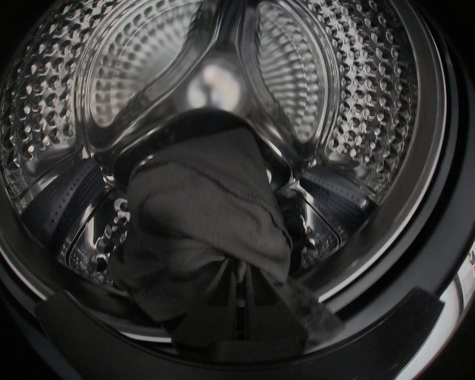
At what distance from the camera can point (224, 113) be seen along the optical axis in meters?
0.16

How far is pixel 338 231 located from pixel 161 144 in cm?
30.5

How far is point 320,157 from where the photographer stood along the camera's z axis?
0.824ft

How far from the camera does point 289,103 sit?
19.3cm

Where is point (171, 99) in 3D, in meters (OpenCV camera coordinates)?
(-0.083, -0.115, 0.132)

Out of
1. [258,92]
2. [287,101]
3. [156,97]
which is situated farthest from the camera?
[287,101]

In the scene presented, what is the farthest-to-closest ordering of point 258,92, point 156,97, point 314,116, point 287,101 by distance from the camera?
1. point 314,116
2. point 287,101
3. point 258,92
4. point 156,97

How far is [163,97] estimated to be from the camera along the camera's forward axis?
0.13m

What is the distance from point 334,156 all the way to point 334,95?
0.417 feet

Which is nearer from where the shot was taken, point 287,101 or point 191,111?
point 191,111

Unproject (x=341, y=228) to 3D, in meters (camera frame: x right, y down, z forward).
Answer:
(0.163, 0.062, 0.163)

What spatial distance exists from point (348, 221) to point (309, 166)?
150 millimetres

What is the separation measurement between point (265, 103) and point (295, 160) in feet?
0.44

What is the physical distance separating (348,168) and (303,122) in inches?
5.04

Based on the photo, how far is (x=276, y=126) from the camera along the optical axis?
201mm

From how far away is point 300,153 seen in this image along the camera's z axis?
250mm

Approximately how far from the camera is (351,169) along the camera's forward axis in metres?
0.18

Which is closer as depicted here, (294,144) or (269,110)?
(269,110)

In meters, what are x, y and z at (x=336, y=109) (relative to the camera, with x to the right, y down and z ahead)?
(0.202, -0.163, 0.194)

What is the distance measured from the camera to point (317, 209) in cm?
21.4

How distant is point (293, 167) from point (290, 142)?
0.177ft

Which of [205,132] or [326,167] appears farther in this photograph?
[326,167]

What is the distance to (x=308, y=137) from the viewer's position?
246mm
